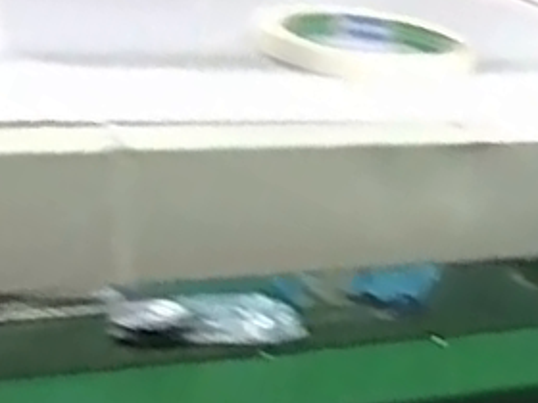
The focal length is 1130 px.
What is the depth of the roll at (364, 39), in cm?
51.4
